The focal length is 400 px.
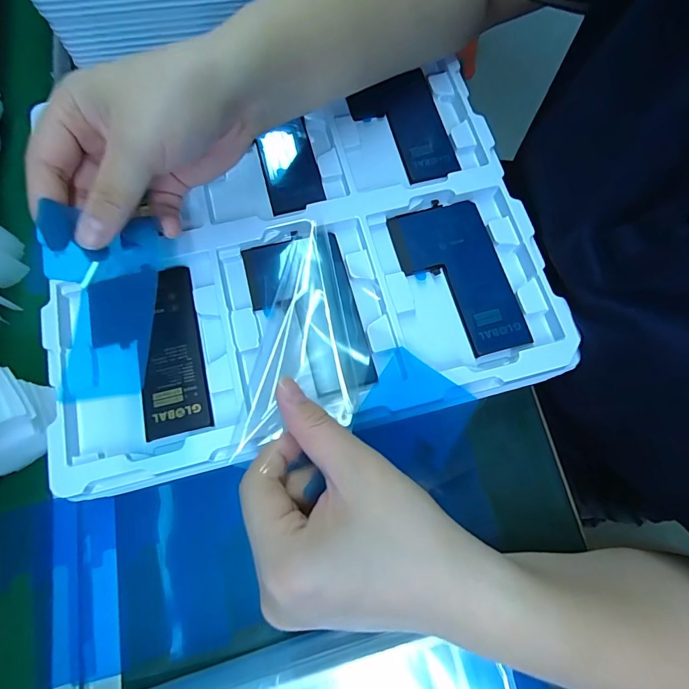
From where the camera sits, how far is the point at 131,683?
0.773 feet

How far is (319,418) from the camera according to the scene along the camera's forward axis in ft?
0.615

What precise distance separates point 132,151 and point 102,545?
239mm

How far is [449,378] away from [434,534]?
98mm

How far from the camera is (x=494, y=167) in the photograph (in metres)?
0.287

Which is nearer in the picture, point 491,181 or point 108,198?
point 108,198

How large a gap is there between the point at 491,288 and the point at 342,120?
0.558ft

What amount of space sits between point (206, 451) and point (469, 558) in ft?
0.483

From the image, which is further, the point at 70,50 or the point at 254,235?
the point at 70,50

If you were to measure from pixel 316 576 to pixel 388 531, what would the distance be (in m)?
0.033

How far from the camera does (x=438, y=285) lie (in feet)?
0.884

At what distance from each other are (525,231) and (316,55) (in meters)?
0.170

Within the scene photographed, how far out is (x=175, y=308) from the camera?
0.858ft

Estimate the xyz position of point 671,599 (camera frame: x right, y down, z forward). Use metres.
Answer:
(0.162, 0.126, 0.200)

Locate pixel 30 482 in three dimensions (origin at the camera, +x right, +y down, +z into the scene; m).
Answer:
(-0.212, 0.093, 0.271)

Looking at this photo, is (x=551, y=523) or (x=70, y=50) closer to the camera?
(x=551, y=523)

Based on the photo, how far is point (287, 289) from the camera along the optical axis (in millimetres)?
266

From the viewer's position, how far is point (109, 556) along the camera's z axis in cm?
25.8

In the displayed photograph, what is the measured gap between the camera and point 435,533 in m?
0.169

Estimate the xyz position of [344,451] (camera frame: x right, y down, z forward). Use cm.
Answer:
(0.0, 4.7, 17.7)

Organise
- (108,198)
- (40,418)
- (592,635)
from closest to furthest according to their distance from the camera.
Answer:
(592,635) < (108,198) < (40,418)

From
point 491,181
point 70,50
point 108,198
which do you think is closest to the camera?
point 108,198

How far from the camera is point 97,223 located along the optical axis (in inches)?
8.01
